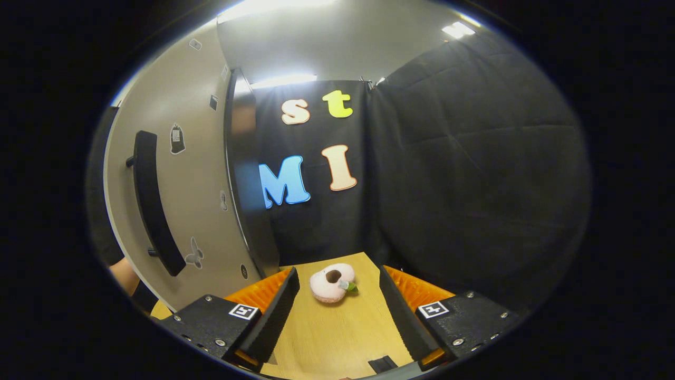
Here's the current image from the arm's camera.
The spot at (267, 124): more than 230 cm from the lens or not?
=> nope
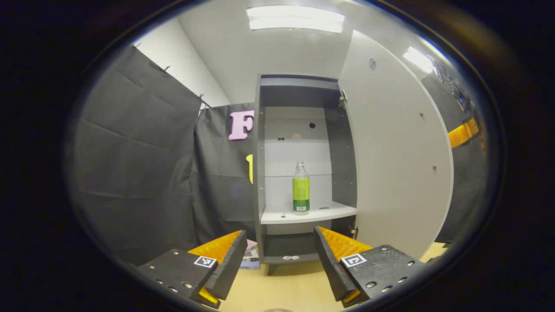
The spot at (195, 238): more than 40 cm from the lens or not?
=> yep
